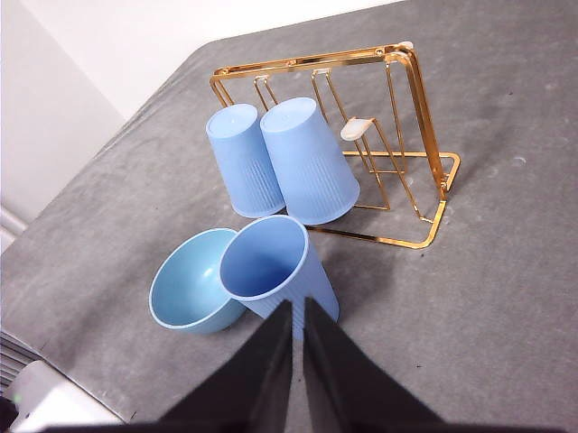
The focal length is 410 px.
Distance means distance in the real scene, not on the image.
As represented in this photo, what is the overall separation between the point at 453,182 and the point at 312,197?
15.4cm

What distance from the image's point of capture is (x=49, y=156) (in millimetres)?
1373

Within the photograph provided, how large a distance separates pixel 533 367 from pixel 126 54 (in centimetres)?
128.4

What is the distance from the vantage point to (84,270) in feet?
2.047

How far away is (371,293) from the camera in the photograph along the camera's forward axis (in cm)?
38.7

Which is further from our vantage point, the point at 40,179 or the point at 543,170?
the point at 40,179

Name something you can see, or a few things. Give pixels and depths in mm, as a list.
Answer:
- cup (271, 267): 376 mm
- grey table (506, 298): 331 mm
- bowl (195, 292): 467 mm

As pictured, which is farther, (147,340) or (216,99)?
(216,99)

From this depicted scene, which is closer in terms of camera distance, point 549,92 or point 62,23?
point 549,92

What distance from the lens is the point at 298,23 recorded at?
0.876 meters

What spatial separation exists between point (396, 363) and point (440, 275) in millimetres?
88

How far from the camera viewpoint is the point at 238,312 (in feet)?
1.343

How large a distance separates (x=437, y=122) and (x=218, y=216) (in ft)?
1.025

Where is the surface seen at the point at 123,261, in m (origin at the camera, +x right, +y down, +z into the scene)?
(-0.253, 0.067, 0.597)

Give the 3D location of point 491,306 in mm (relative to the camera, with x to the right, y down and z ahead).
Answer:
(158, 74, 332)

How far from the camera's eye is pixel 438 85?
0.542 metres

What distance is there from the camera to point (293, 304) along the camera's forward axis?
1.033 feet

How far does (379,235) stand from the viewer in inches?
16.74
